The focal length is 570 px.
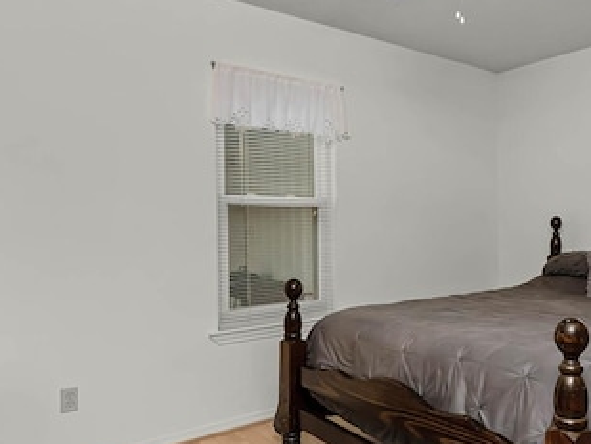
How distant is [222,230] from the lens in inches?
133

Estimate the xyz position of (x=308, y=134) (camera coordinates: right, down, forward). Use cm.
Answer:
(11, -56, 368)

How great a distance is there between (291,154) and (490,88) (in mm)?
1989

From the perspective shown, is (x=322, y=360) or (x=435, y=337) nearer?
(x=435, y=337)

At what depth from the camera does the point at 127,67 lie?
3069 mm

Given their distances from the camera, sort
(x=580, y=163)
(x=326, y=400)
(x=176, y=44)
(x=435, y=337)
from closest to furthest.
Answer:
1. (x=435, y=337)
2. (x=326, y=400)
3. (x=176, y=44)
4. (x=580, y=163)

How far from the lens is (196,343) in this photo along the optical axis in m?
3.26

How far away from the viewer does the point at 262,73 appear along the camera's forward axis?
343 cm

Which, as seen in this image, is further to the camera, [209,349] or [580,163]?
[580,163]

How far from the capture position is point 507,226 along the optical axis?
4.49m

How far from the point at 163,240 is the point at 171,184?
0.30 m

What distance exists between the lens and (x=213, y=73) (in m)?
3.29

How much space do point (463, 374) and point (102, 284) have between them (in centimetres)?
188

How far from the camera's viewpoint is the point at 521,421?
5.45 feet

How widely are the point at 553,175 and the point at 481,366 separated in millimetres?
2744

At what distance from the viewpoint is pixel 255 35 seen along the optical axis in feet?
11.3

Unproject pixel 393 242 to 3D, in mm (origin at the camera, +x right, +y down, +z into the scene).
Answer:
(710, 143, 3983)

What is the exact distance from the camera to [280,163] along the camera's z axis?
3.61 metres

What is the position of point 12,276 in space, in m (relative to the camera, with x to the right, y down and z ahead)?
(-1.24, 0.25, 2.81)

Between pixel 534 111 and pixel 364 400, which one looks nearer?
pixel 364 400

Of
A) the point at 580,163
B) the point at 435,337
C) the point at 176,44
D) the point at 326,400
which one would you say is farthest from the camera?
the point at 580,163

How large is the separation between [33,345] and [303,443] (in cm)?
140

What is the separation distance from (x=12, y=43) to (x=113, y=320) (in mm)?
1364
